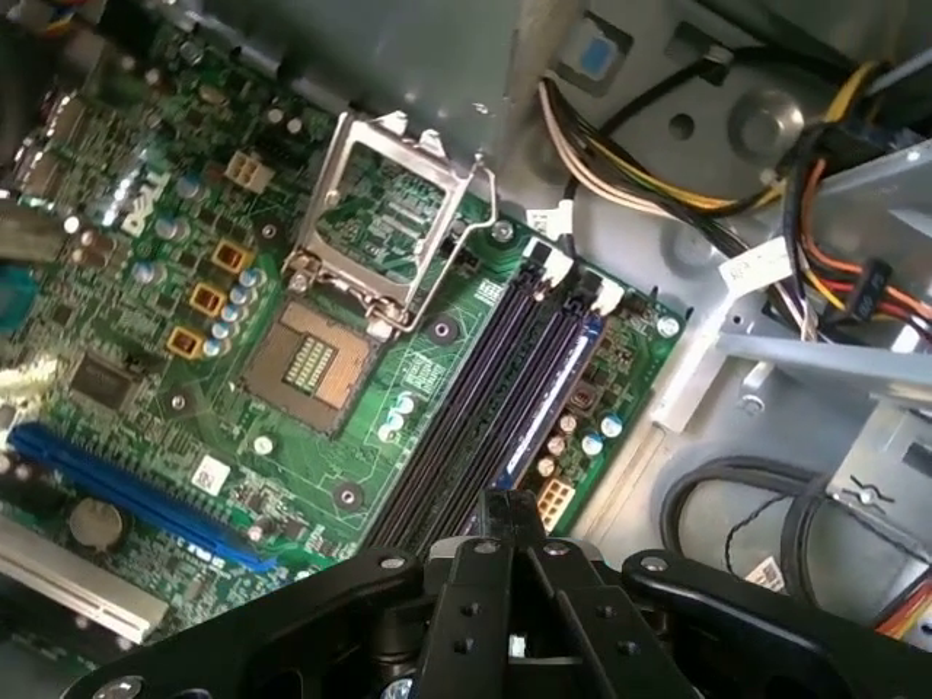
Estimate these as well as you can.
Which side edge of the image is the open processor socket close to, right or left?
left
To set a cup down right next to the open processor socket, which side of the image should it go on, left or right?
left
